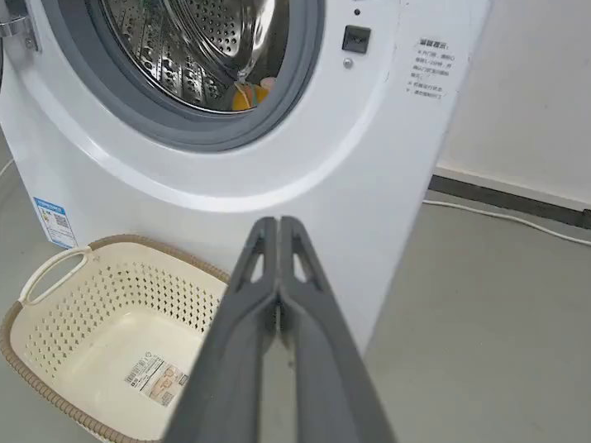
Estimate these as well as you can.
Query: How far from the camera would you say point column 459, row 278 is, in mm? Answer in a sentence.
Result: In camera coordinates, point column 459, row 278 has a depth of 815 millimeters.
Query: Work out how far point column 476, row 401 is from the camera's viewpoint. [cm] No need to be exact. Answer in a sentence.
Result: The distance from the camera to point column 476, row 401 is 63 centimeters.
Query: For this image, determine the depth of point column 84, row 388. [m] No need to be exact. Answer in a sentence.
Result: In this image, the depth of point column 84, row 388 is roughly 0.58 meters.
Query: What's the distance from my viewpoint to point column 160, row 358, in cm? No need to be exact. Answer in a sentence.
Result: Looking through the camera, point column 160, row 358 is about 63 centimeters away.
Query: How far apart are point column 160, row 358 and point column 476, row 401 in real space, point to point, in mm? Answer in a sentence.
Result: Taking depth into account, point column 160, row 358 and point column 476, row 401 are 485 millimeters apart.
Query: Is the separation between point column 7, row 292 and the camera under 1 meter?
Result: Yes
